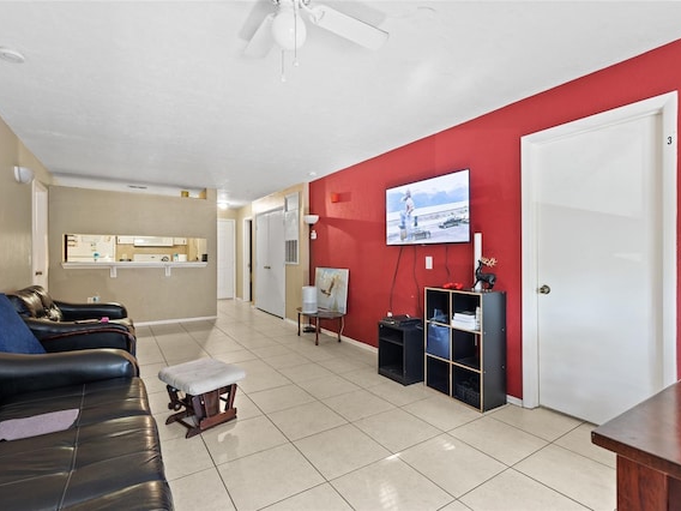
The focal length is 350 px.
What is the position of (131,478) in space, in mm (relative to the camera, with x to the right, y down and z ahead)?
(-729, 775, 1212)

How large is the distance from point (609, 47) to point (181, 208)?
646cm

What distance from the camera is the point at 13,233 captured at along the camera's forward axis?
351 centimetres

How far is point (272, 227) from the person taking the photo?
7297mm

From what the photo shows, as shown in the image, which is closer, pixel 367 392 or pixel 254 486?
pixel 254 486

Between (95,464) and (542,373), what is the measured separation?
9.78ft

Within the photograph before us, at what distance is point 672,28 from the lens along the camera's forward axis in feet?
6.55

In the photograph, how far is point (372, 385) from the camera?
11.1ft

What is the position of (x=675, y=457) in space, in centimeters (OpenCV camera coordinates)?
(64, 38, 66)

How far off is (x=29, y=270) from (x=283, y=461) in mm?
4058

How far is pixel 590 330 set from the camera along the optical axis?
254cm

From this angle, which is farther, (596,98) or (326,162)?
(326,162)

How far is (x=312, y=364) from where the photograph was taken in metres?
4.01

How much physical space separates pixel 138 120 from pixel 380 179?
2711 millimetres

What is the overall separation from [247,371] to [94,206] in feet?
14.1

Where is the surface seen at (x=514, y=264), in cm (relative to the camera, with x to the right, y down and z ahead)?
(147, 8, 293)

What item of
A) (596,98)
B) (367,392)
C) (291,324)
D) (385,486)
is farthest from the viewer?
(291,324)

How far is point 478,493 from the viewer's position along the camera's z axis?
1834mm

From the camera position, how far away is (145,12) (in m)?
1.86

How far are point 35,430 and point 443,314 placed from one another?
2952mm

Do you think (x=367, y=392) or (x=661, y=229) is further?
(x=367, y=392)

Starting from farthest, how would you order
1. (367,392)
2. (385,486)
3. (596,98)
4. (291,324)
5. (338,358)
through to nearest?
(291,324), (338,358), (367,392), (596,98), (385,486)

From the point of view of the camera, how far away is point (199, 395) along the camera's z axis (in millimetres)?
2471
